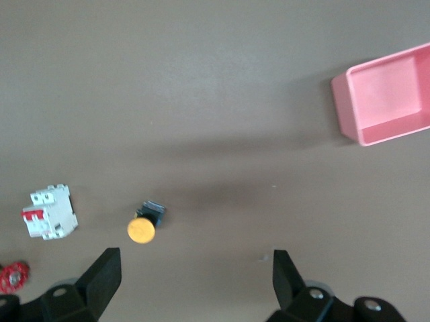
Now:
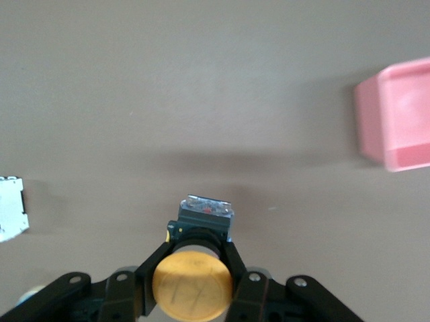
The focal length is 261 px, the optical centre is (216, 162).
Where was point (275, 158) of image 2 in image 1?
[272, 146]
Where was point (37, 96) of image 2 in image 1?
[73, 117]
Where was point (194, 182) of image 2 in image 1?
[208, 172]
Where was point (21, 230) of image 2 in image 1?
[73, 227]
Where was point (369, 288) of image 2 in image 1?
[357, 241]
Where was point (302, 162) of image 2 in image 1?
[294, 146]
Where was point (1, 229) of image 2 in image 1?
[61, 227]
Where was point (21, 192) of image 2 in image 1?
[69, 196]
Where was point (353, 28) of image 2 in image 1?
[323, 34]
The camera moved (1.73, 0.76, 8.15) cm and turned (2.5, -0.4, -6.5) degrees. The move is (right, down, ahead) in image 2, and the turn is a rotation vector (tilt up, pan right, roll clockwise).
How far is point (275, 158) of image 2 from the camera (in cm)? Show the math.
In image 1: (272, 146)
Lens distortion: small
Without the rotation = (272, 146) rotated by (-2.5, 0.4, 6.5) degrees = (275, 164)
Parallax in y = 164 - 158 = 6 px, too small to triangulate
Depth by eye ≈ 34.5 cm
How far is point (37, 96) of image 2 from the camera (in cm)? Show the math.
In image 1: (73, 117)
Lens distortion: small
Without the rotation = (73, 117) rotated by (-2.5, 0.4, 6.5) degrees = (82, 113)
Parallax in x = 82 - 37 = 45 px
Pixels from centre = 82 - 216 = -134 px
Depth = (focal length * move right - pixels from centre * move ahead) / parallax = (261 * 1.73 - (-134) * 8.15) / 45 = (451.53 - (-1092.1)) / 45 = 1543.63 / 45 = 34.3 cm
